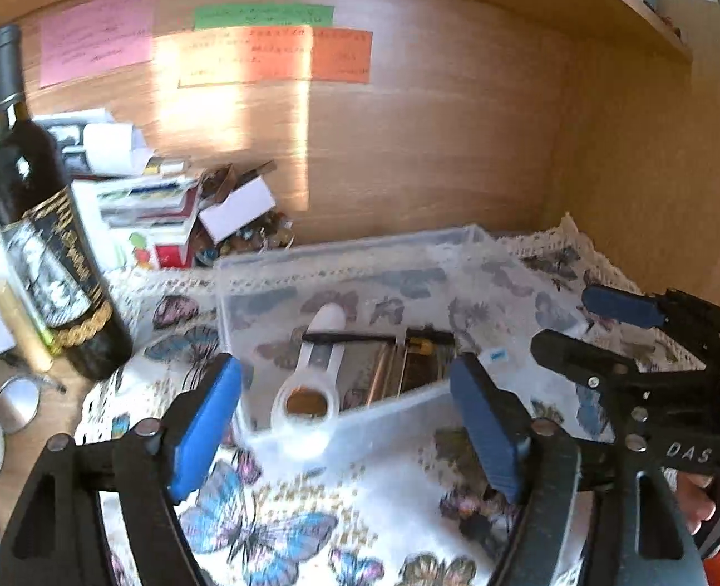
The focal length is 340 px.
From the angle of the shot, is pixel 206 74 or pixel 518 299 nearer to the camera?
pixel 206 74

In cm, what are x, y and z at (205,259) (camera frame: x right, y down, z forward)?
(-14.8, -3.1, 30.2)

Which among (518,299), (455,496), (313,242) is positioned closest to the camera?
(455,496)

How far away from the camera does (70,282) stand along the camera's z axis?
0.175 m

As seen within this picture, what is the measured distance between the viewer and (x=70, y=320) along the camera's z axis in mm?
184

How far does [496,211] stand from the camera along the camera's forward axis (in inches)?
19.44

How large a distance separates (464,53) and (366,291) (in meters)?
0.310

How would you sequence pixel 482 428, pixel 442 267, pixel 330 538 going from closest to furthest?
pixel 482 428 < pixel 330 538 < pixel 442 267

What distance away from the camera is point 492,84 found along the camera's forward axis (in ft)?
1.184

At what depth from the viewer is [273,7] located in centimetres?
24.2

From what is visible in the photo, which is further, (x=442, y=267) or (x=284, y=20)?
(x=442, y=267)

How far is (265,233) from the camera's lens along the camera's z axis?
0.335 meters

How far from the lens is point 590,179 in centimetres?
38.3

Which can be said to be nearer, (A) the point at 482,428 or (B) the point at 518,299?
(A) the point at 482,428

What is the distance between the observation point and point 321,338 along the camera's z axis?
10.47 inches

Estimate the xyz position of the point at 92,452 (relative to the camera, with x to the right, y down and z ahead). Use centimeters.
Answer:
(-7.0, 4.4, 6.2)

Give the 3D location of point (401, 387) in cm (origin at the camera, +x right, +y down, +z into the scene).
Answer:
(3.1, 7.1, 24.9)

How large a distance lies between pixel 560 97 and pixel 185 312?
56.7 cm

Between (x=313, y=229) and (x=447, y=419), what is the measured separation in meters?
0.279

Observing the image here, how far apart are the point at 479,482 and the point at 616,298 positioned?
14.8 centimetres

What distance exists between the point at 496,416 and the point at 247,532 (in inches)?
6.66

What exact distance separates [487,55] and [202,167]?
373 mm

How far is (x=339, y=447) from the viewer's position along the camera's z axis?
0.205 m
